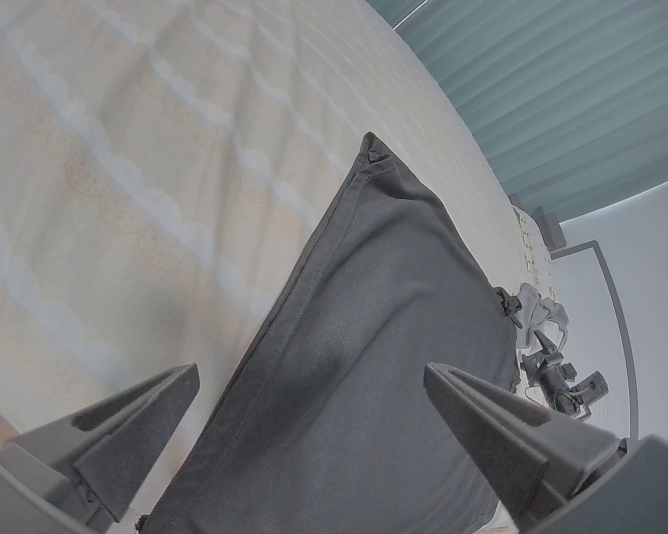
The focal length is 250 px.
Input: Need the closer of the spot at pixel (x=225, y=365) and the spot at pixel (x=105, y=250) to the camera.
[A] the spot at pixel (x=225, y=365) [B] the spot at pixel (x=105, y=250)
Output: [B] the spot at pixel (x=105, y=250)
Input: How much distance lies between the spot at pixel (x=438, y=302) and the spot at pixel (x=146, y=269), point to point?
[A] 10.9 inches [B] 21.7 inches
Output: [A] 10.9 inches
Input: camera to the spot at pixel (x=461, y=97) distance pls
[A] 46.5 inches [B] 96.4 inches [C] 199.9 inches
Output: [A] 46.5 inches
Input: From the camera, how far is the spot at pixel (x=294, y=207)?
[A] 6.7 inches [B] 10.5 inches
Output: [A] 6.7 inches
Input: Length of the straight line joining the spot at pixel (x=105, y=250) and the spot at pixel (x=461, y=97)?
[A] 94.5 inches [B] 67.4 inches
Output: [B] 67.4 inches
Input: In this picture, how far from the camera is the spot at pixel (x=438, y=302)?
[A] 18.6 inches [B] 6.3 inches [C] 10.8 inches
Output: [C] 10.8 inches
Input: Tell me the distance between the camera and the spot at pixel (x=136, y=227).
[A] 0.4 inches [B] 3.9 inches [C] 0.9 inches [D] 1.9 inches
Output: [B] 3.9 inches
Input: Give an estimate of the distance between the spot at pixel (x=294, y=207) and the spot at pixel (x=136, y=227).
[A] 4.1 inches [B] 2.6 inches [C] 1.1 inches [D] 1.7 inches
Output: [A] 4.1 inches
